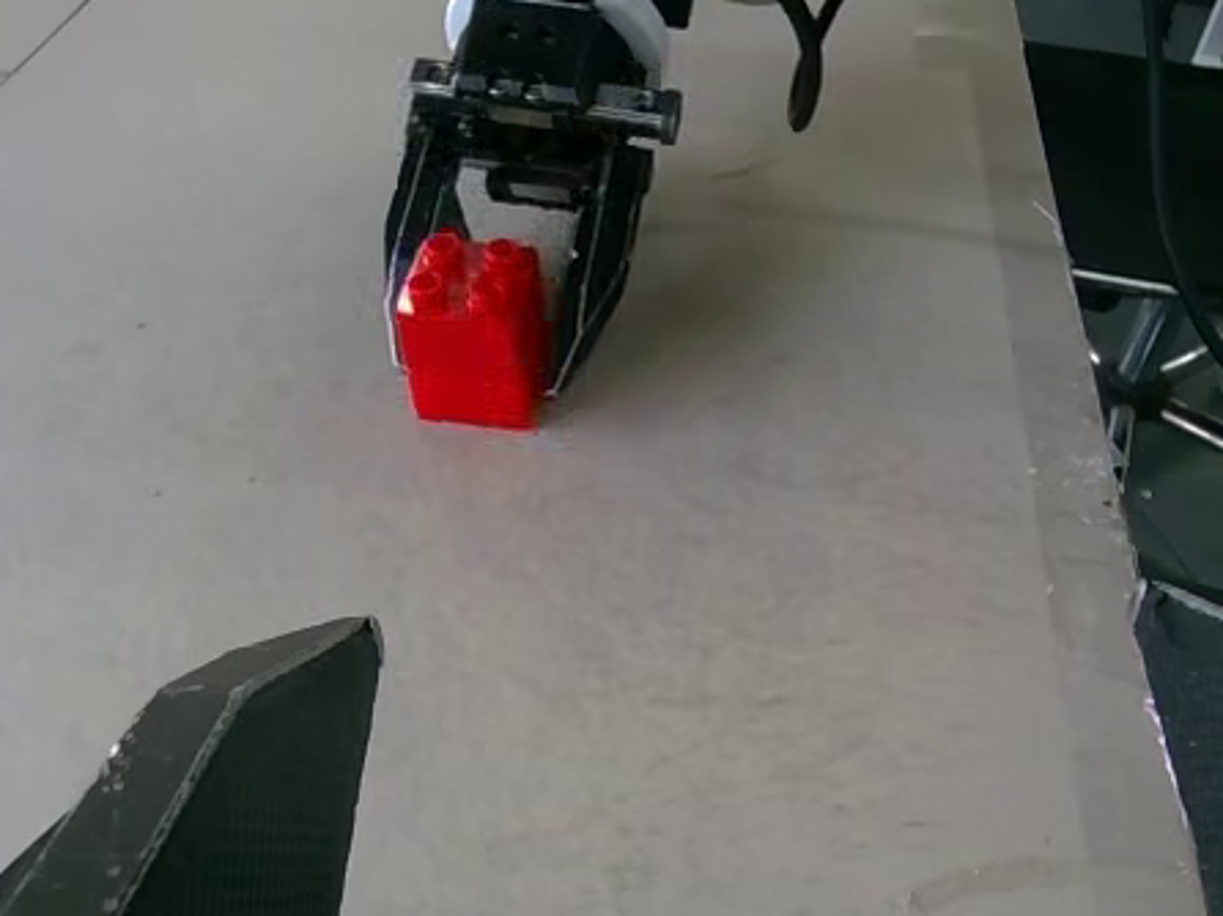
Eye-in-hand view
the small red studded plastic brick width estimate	3.8 centimeters
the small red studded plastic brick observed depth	26.4 centimeters
